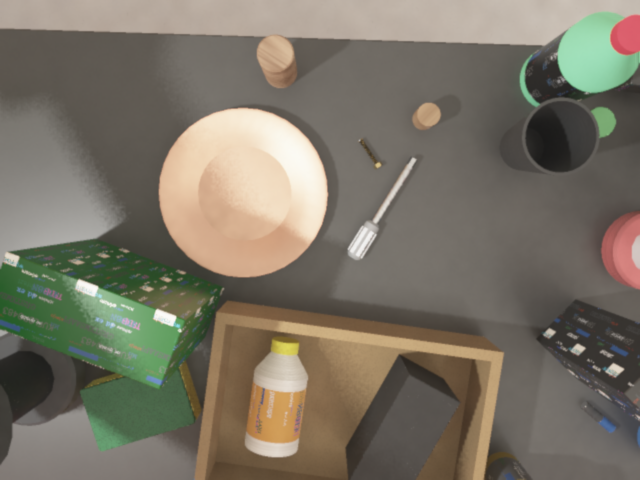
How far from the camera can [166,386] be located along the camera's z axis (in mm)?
673

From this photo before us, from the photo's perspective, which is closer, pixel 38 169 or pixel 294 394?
pixel 294 394

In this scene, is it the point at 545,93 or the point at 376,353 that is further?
the point at 376,353

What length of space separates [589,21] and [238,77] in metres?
0.36

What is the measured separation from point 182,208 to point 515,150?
0.36 m

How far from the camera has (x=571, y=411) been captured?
0.71 meters

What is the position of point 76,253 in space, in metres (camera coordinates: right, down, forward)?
(-0.235, 0.013, 0.592)

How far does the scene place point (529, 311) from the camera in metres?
0.71

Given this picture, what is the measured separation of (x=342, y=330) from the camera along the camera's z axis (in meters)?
0.63

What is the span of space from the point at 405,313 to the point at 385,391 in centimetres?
9.2

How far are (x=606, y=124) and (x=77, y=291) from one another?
53.6 cm

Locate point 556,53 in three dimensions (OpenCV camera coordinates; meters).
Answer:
(0.226, -0.178, 0.583)

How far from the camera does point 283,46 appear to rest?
0.60 metres

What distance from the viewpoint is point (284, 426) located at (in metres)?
0.65

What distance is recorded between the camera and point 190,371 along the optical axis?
2.333 ft

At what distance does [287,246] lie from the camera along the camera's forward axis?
68.9 cm
